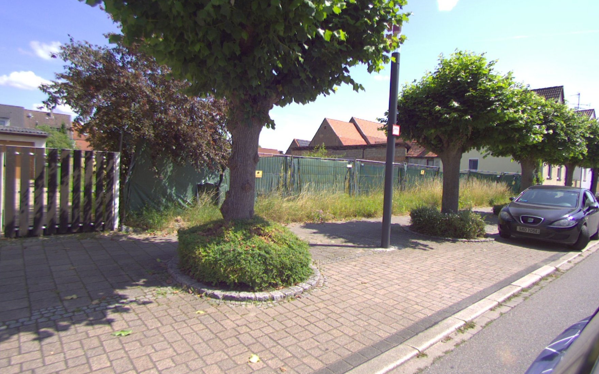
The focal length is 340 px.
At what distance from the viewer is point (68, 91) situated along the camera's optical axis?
6591mm

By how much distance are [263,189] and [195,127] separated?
13.0ft

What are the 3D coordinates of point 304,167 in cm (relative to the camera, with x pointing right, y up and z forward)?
(18, 66, 1205)

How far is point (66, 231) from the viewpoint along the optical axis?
242 inches

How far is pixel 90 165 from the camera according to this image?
632 cm

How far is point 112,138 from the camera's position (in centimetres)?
706

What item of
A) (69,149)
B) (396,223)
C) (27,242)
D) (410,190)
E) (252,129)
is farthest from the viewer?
(410,190)

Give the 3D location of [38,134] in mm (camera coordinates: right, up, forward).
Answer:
(-15240, 2912, 19006)

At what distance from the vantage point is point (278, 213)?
9.34 meters

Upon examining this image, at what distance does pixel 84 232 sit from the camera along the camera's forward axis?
6250 mm

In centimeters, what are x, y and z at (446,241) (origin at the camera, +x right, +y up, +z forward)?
(345, -123, 814)

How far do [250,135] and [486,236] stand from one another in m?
7.30

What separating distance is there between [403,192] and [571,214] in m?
8.32

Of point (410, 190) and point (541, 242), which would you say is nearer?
point (541, 242)

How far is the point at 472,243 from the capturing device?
8045mm

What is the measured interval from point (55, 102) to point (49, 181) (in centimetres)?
174

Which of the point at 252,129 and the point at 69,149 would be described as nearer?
the point at 252,129

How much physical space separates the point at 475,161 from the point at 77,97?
1248 inches

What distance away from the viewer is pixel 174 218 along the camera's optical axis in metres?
7.59

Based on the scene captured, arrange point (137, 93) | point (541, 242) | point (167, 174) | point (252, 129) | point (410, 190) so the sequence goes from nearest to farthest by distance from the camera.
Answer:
point (252, 129) < point (137, 93) < point (167, 174) < point (541, 242) < point (410, 190)

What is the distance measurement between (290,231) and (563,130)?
10369 millimetres

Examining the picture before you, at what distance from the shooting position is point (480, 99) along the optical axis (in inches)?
312

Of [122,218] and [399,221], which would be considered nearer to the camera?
[122,218]
